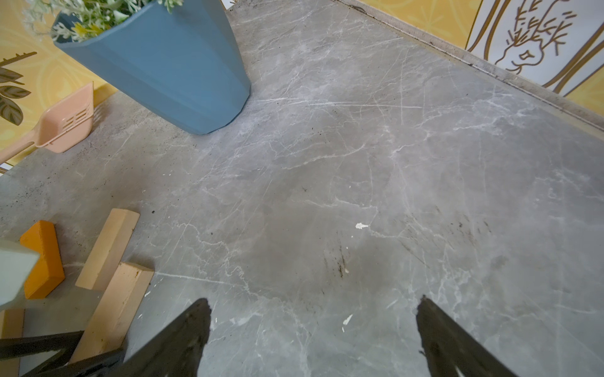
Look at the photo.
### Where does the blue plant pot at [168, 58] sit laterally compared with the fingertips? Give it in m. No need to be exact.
left by 0.12 metres

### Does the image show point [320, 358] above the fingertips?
no

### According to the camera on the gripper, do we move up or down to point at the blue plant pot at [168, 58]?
up

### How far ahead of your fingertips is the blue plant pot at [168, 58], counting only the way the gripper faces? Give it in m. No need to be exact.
0.14 metres

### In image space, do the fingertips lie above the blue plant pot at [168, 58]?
no

